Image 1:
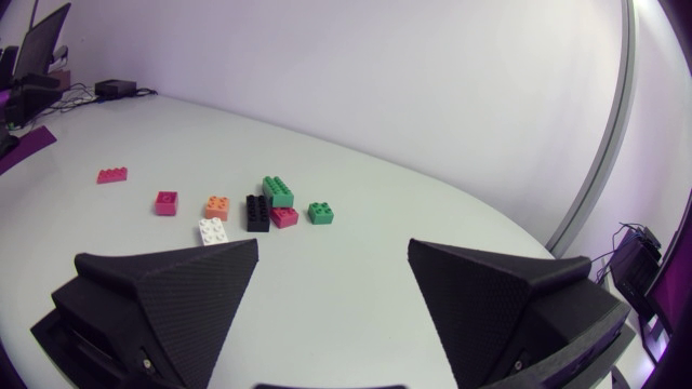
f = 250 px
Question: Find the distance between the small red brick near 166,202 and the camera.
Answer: 11.3 inches

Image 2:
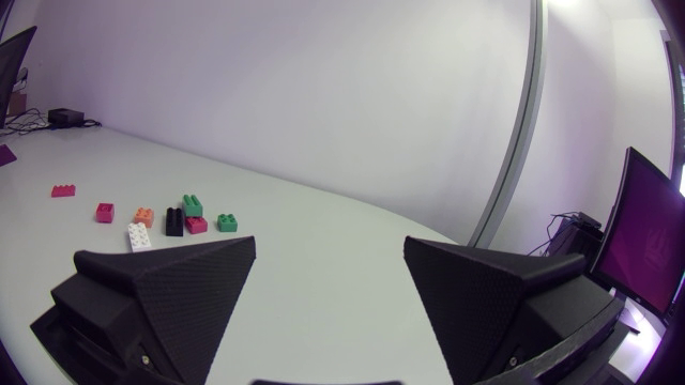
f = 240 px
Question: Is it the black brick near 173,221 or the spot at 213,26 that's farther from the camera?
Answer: the spot at 213,26

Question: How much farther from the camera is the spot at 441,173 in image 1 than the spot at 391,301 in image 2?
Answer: 14.7 inches

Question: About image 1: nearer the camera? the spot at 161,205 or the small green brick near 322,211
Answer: the spot at 161,205

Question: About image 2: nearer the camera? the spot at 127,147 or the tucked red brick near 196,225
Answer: the tucked red brick near 196,225

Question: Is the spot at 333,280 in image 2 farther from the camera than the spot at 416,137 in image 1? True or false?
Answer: false

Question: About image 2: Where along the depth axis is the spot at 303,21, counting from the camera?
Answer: 26.0 inches

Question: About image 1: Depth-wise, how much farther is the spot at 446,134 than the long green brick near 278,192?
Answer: 12.6 inches

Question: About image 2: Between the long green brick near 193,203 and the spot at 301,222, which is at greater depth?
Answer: the spot at 301,222

